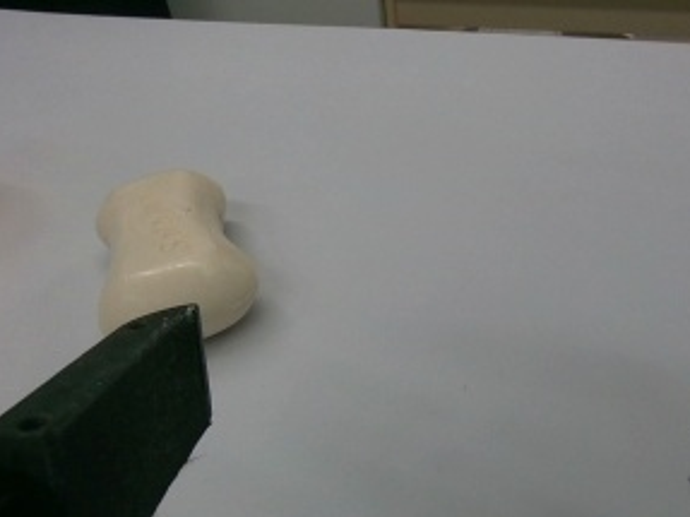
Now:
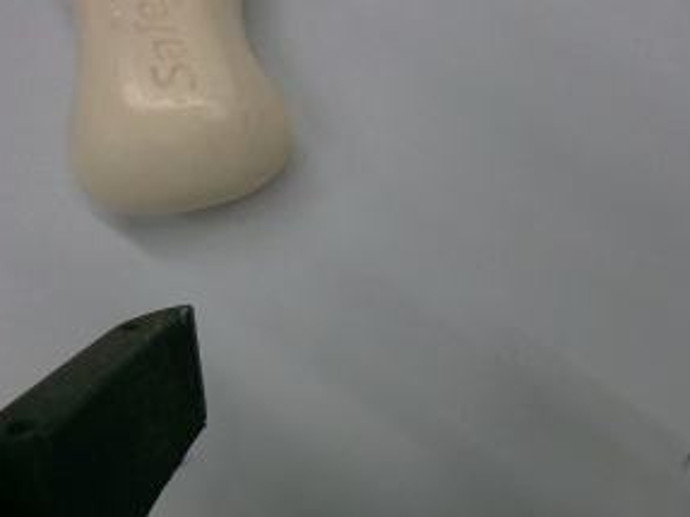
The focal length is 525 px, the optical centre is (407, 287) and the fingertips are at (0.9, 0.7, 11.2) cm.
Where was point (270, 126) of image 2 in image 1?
[241, 266]
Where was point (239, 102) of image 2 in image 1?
[217, 253]
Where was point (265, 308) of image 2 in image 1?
[249, 405]
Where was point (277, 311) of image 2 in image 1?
[259, 404]
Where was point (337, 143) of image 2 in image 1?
[298, 292]
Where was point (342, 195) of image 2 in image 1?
[305, 321]
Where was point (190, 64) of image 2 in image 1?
[185, 239]
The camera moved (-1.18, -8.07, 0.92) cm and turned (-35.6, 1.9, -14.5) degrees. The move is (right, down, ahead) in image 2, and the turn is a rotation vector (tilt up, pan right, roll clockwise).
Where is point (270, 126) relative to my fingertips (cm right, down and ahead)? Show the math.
Same point in image 1: (241, 266)
Lens distortion: small
Without the rotation = (241, 266) rotated by (35.6, -1.9, 14.5) degrees = (233, -186)
Parallax in y = -186 - 126 = -312 px
Pixels from centre = -186 - 287 = -473 px
Depth = (focal length · move down - pixels from centre · move ahead) / parallax = (525 · (-8.07) - (-473) · 0.92) / (-312) = (-4236.75 - (-435.16)) / (-312) = -3801.59 / (-312) = 12.2 cm
Right of the camera = (x - centre x) · depth / focal length = (270 - 407) · 12.2 / 525 = -3.2 cm
Down from the camera = (y - centre y) · depth / focal length = (126 - 287) · 12.2 / 525 = -3.7 cm
Offset = (right, down, depth) - fingertips = (-3.2, -3.7, 12.2) - (0.9, 0.7, 11.2) = (-4.1, -4.4, 1.0) cm
Between the fingers? no
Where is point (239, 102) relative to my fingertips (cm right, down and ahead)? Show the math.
Same point in image 1: (217, 253)
Lens distortion: small
Without the rotation = (217, 253) rotated by (35.6, -1.9, 14.5) degrees = (201, -219)
Parallax in y = -219 - 102 = -321 px
Pixels from centre = -219 - 287 = -506 px
Depth = (focal length · move down - pixels from centre · move ahead) / parallax = (525 · (-8.07) - (-506) · 0.92) / (-321) = (-4236.75 - (-465.52)) / (-321) = -3771.23 / (-321) = 11.7 cm
Right of the camera = (x - centre x) · depth / focal length = (239 - 407) · 11.7 / 525 = -3.7 cm
Down from the camera = (y - centre y) · depth / focal length = (102 - 287) · 11.7 / 525 = -4.1 cm
Offset = (right, down, depth) - fingertips = (-3.7, -4.1, 11.7) - (0.9, 0.7, 11.2) = (-4.6, -4.8, 0.5) cm
Between the fingers? no
